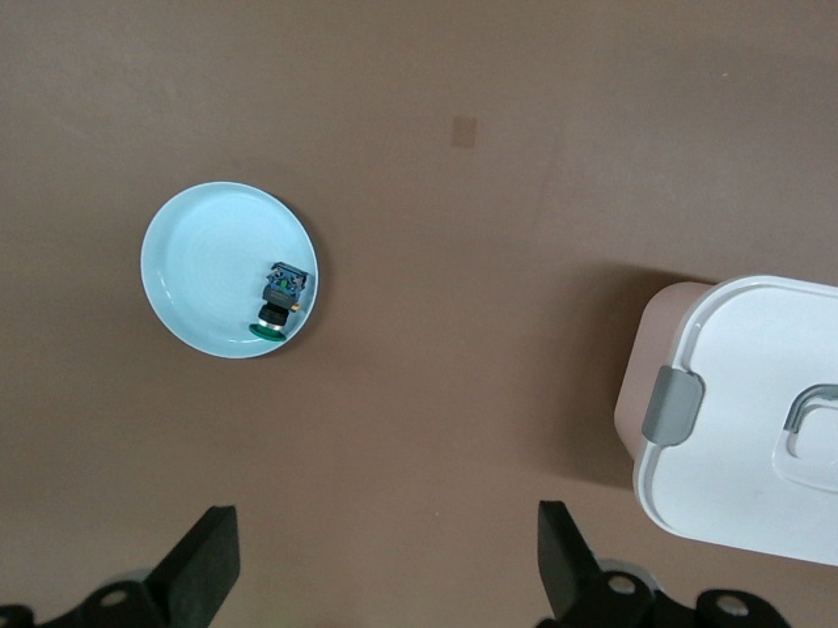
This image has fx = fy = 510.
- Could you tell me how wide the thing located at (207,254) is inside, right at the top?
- 174 mm
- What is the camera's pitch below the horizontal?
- 78 degrees
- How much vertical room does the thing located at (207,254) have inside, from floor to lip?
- 16 mm
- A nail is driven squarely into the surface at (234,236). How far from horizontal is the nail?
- 89 degrees
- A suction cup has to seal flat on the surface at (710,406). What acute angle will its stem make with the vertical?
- 0 degrees
